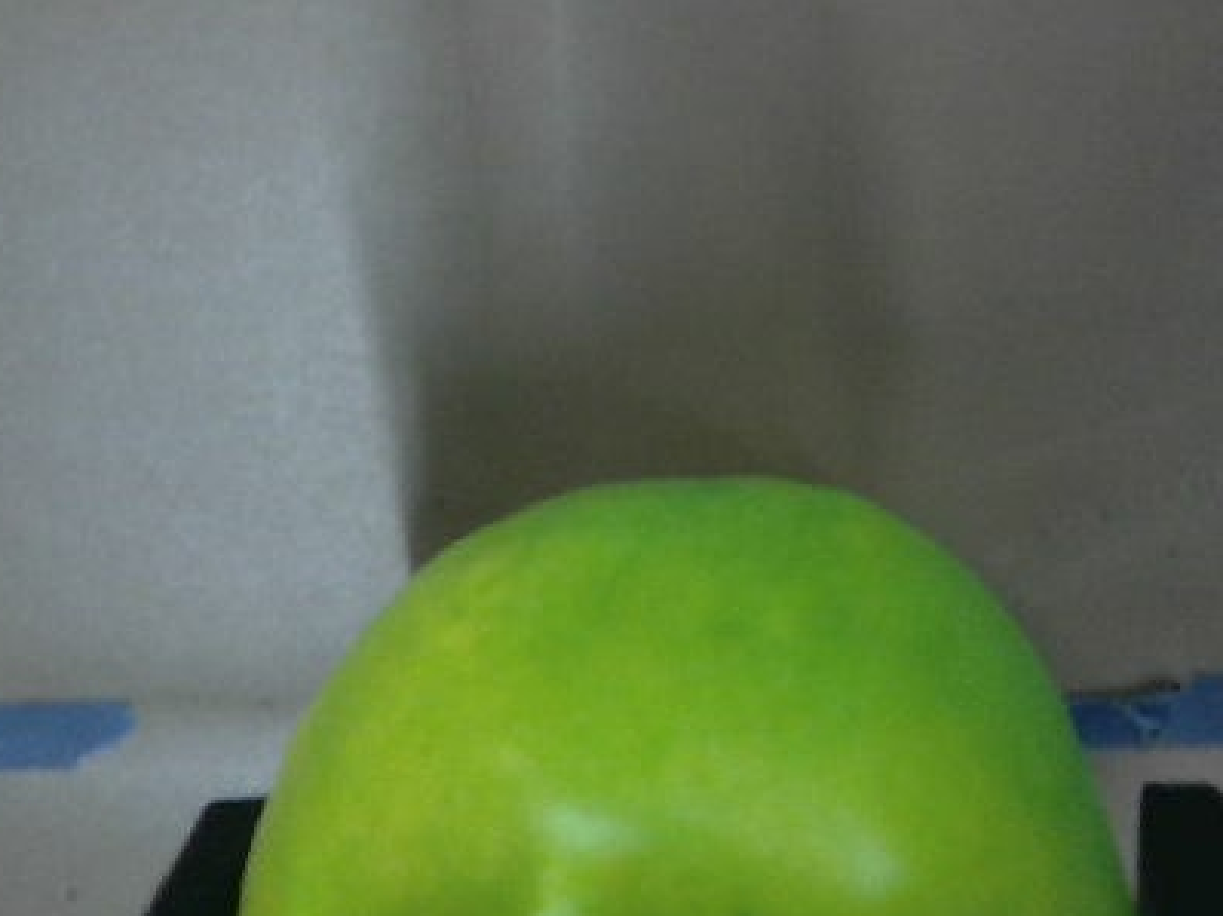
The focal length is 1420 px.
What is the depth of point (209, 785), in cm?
17.6
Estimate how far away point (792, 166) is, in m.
0.144
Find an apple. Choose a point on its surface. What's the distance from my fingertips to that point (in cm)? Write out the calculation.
Where the fingertips would meet: at (705, 835), depth ≈ 16.0 cm
Apple: at (691, 764), depth ≈ 12.8 cm
Ahead = object depth - fingertip depth = 12.8 - 16.0 = -3.2 cm
Right of the fingertips ≈ -0.3 cm
Down from the fingertips ≈ -1.8 cm
Straight-line distance = √(ahead² + right² + down²) = √((-3.2)² + (-0.3)² + (-1.8)²) = 3.7 cm
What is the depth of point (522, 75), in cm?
14.4
